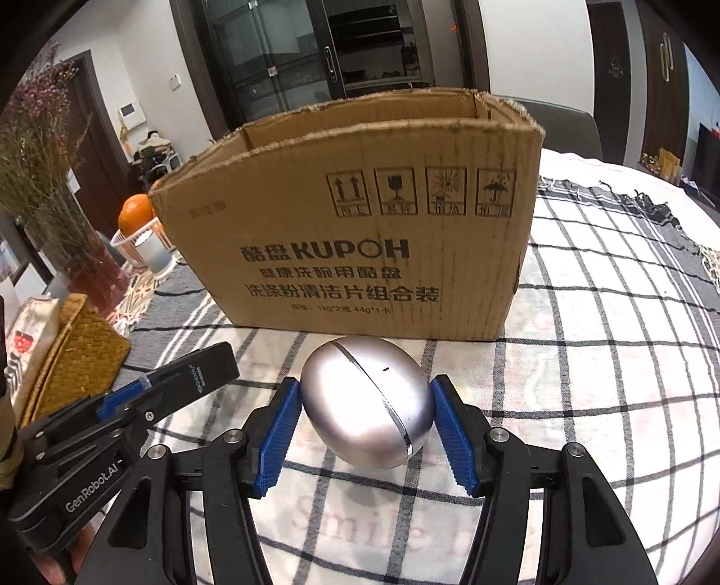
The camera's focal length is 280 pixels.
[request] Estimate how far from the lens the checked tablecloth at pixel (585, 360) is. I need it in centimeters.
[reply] about 15.6 cm
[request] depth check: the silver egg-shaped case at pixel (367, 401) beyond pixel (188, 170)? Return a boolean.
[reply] false
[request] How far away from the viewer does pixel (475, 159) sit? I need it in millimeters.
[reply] about 91 mm
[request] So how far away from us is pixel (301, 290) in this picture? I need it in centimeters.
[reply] about 17.8 cm
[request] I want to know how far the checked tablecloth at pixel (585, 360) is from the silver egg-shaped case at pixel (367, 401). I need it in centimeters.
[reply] about 17.6 cm
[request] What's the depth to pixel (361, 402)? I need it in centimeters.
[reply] about 9.5 cm
